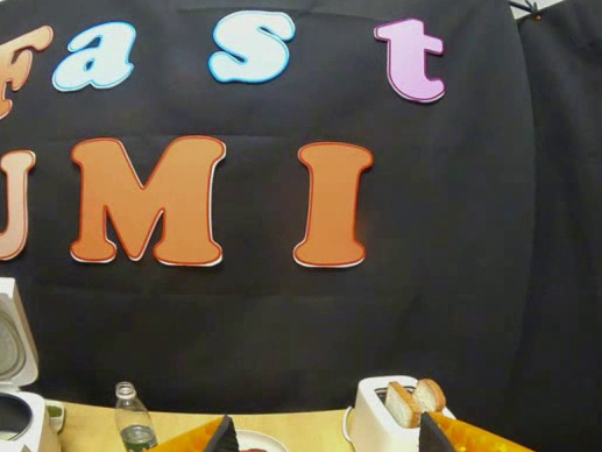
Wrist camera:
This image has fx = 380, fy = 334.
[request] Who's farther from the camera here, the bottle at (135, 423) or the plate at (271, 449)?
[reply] The plate
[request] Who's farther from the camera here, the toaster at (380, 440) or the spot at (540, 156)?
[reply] The spot at (540, 156)
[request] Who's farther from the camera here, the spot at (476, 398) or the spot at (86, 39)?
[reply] The spot at (476, 398)
